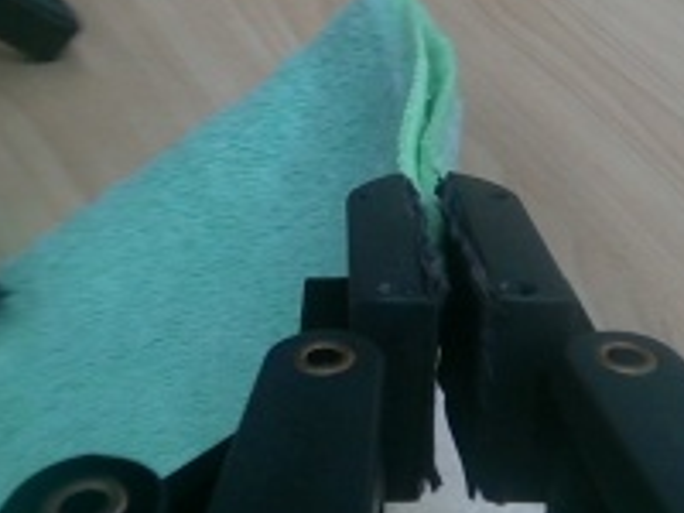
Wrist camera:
Please tell me the depth of the surface at <566, 261> as seen from the camera. Answer in inches. Approx. 8.2 inches
Give me the range from the camera to the surface at <353, 8>. Answer in inches. Approx. 9.9 inches
Of the surface at <600, 347> and the surface at <63, 135>, which sits deeper in the scene? The surface at <63, 135>
What depth does the camera see the surface at <306, 412> at, in inches? Approx. 2.6 inches
How far is the surface at <353, 8> from the surface at <600, 347>, in inches? Approx. 8.0 inches
Not the pixel distance, the real one: how far is the surface at <63, 135> from the surface at <566, 261>, in inches? Approx. 6.2 inches
The surface at <579, 282> to the surface at <306, 412>, how far, in inches? Approx. 6.1 inches
